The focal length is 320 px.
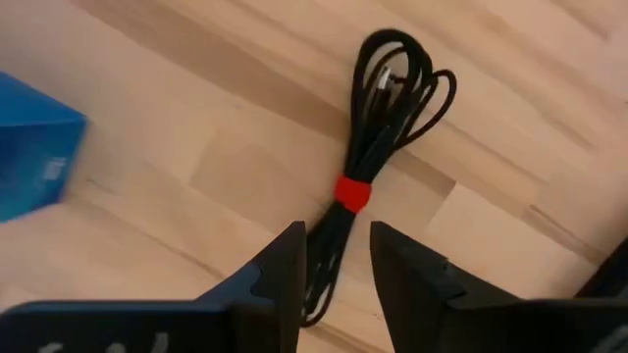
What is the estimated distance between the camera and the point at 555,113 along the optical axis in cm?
19.2

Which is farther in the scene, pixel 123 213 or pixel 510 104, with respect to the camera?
pixel 123 213

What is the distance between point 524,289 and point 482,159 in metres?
0.099

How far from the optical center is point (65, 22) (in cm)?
19.0

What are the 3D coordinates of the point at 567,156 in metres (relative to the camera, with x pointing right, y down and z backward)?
(0.161, -0.014, -0.197)

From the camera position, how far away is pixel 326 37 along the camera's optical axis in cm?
18.7

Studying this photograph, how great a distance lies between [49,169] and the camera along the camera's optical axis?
0.188 m

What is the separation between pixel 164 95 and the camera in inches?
7.79

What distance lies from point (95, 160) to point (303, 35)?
0.517 ft

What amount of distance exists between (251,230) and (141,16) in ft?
0.488

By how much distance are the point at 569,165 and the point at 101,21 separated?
303 mm

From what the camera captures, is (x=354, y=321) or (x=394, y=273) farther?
(x=354, y=321)

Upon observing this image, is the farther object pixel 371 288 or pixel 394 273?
pixel 371 288

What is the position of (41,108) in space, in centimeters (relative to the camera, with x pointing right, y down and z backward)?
(-15.6, -4.0, -18.1)

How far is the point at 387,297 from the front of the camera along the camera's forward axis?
0.092 m

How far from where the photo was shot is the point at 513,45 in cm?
18.5

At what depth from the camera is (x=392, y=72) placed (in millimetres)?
188
